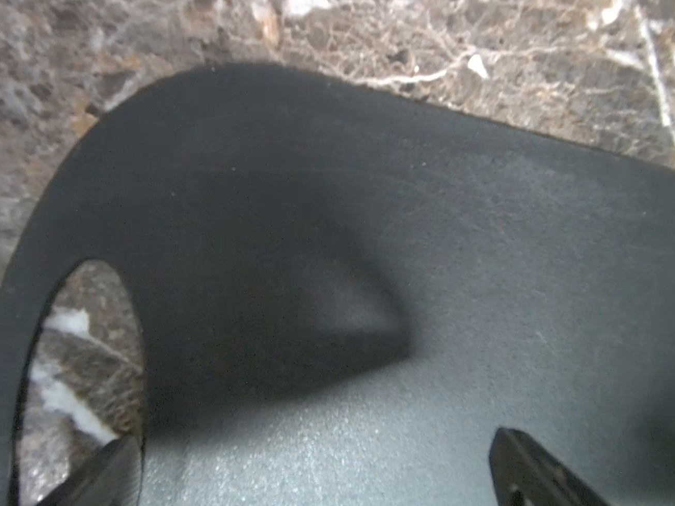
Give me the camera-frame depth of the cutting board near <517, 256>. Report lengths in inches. It's about 5.2 inches away.
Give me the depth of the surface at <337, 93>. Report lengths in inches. Approximately 4.1 inches.
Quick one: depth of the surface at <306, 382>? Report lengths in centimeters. It's roughly 10.8 centimeters from the lens.
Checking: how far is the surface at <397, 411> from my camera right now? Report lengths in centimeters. It's 12.0 centimeters away.
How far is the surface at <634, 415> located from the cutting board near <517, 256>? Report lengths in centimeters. It comes to 9.6 centimeters.
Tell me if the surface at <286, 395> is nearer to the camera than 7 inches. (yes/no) Yes
